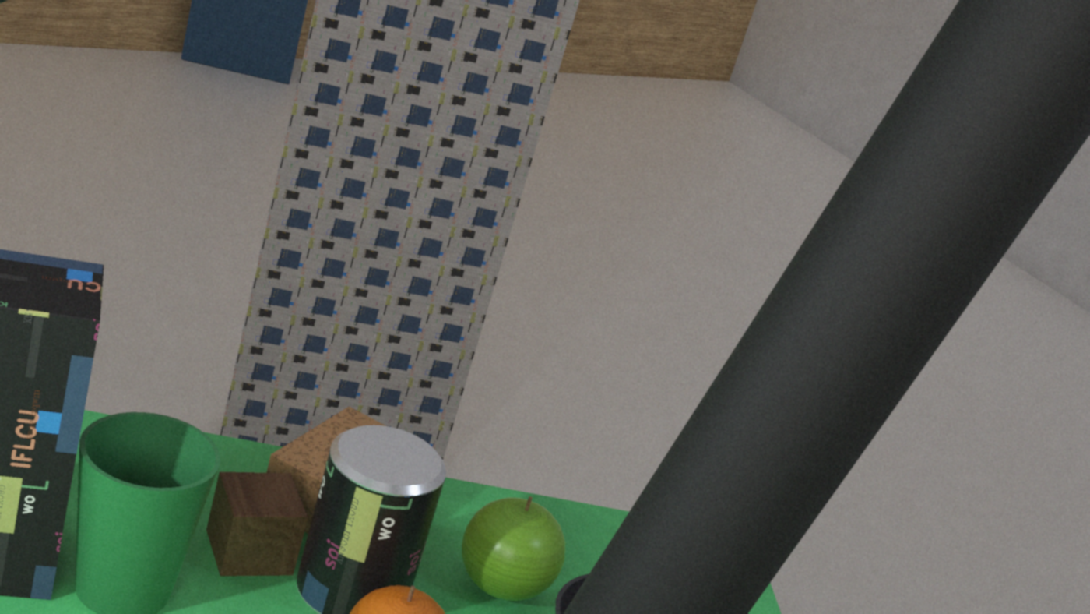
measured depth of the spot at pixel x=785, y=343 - 584 millimetres
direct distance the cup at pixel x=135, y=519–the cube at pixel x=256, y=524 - 108 millimetres
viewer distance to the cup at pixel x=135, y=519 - 898 millimetres
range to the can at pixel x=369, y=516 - 954 millimetres
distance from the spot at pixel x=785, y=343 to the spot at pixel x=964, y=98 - 111 millimetres
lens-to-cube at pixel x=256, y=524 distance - 992 millimetres
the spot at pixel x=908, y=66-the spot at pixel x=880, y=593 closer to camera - the spot at pixel x=880, y=593
